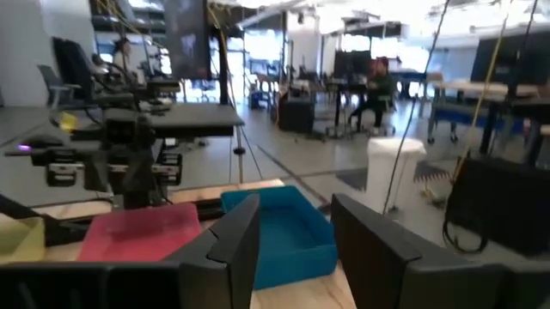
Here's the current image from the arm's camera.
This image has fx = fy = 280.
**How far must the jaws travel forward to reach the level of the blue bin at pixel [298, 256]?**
26.7 cm

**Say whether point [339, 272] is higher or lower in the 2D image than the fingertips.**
lower

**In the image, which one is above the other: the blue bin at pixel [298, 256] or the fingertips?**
the fingertips

